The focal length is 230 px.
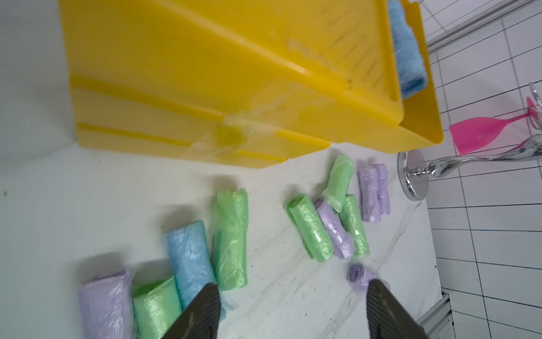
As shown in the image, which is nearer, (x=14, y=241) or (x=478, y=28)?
(x=14, y=241)

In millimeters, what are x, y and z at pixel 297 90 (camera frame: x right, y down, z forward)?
(15, -41, 128)

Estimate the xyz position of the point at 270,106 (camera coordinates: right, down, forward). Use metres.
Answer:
(0.000, -0.037, 0.148)

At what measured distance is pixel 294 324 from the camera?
358 mm

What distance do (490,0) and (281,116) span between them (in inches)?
31.69

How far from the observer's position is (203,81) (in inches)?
4.68

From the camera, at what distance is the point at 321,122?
175 millimetres

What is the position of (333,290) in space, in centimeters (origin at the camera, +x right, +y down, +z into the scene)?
(11.0, 19.6, 41.5)

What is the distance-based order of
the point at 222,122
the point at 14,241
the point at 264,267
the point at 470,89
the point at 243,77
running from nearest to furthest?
the point at 243,77 < the point at 222,122 < the point at 14,241 < the point at 264,267 < the point at 470,89

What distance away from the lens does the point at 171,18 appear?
3.22 inches

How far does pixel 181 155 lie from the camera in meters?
0.273

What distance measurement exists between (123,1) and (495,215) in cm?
84.8

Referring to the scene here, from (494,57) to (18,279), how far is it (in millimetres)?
997

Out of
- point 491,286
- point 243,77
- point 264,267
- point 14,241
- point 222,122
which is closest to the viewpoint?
point 243,77

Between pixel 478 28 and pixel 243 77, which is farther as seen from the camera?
pixel 478 28

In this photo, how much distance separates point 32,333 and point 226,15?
276mm

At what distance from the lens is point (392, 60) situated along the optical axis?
0.184 m

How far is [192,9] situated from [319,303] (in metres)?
0.416

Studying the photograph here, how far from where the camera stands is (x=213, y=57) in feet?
0.333

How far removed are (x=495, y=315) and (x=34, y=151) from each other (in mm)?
950

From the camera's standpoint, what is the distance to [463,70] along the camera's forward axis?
664mm

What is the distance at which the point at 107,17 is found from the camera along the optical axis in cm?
8.1

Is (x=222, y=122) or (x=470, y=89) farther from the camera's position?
(x=470, y=89)
